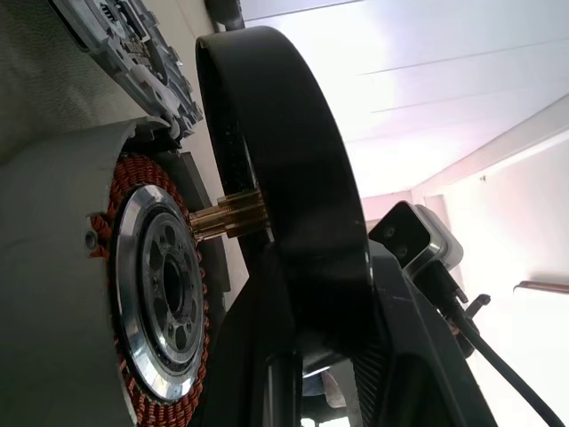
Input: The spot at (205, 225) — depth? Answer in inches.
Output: 4.2 in
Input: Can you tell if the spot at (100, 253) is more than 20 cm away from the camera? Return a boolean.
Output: false
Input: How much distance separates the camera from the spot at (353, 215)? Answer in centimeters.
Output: 6.3 cm
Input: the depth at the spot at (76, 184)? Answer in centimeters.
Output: 8.3 cm
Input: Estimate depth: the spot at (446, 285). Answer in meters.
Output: 0.195 m
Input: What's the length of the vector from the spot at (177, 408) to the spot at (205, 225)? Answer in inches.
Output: 2.1 in
